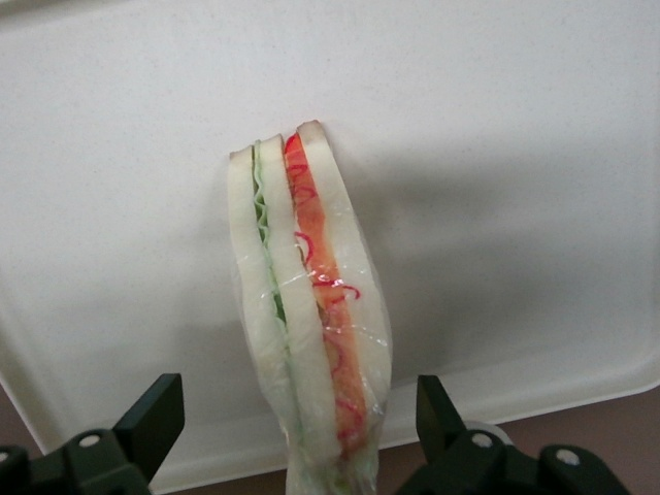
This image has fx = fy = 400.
Query: Is the tray located at column 125, row 155 further away from the camera than the spot at pixel column 329, row 271? (yes/no)
Result: yes
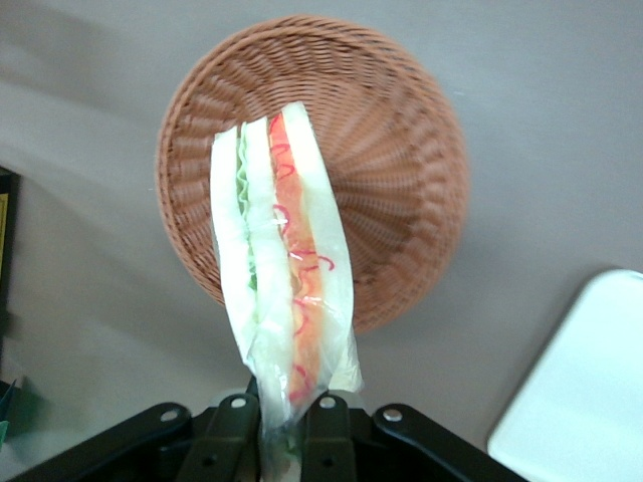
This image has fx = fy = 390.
Query: Is the spot at pixel column 249, row 67 further away from the camera than the sandwich located at column 285, row 264? (yes/no)
Result: yes
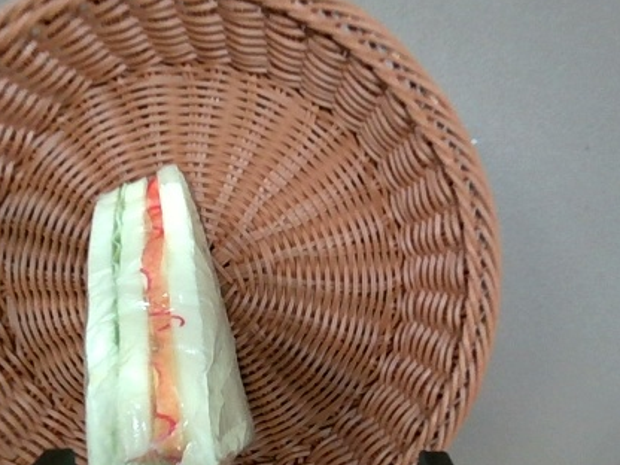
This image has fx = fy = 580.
Query: Is the basket located at column 380, row 206 further away from the camera than the sandwich located at column 158, row 342? (yes/no)
Result: yes
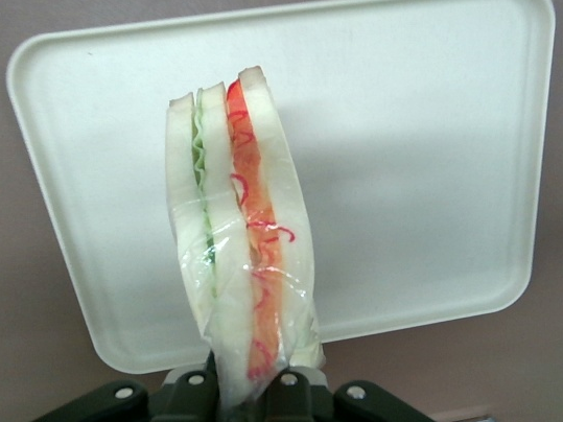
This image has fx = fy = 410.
Query: Is the sandwich located at column 242, row 245 further away from the camera than the spot at pixel column 349, row 273? (yes/no)
Result: no
